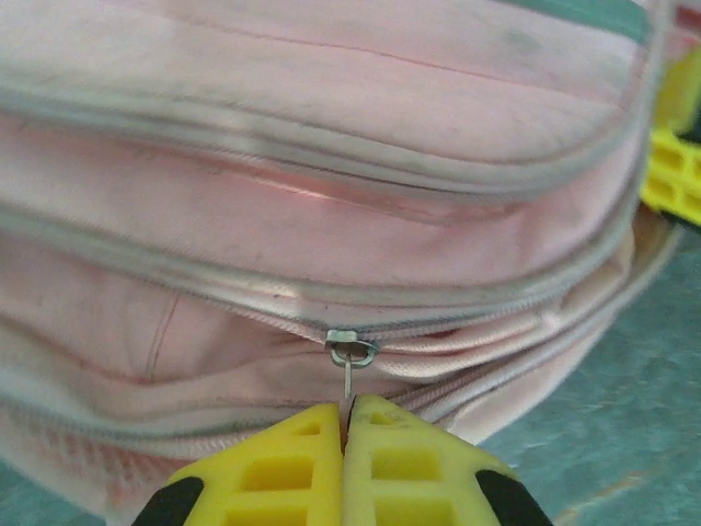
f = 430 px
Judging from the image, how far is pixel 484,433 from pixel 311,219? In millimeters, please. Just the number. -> 101
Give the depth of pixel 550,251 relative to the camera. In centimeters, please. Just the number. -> 14.7
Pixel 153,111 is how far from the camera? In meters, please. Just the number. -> 0.137
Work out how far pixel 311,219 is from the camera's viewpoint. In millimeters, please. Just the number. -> 142
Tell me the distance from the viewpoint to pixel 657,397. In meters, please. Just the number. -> 0.189
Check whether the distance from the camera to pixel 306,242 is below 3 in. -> No.
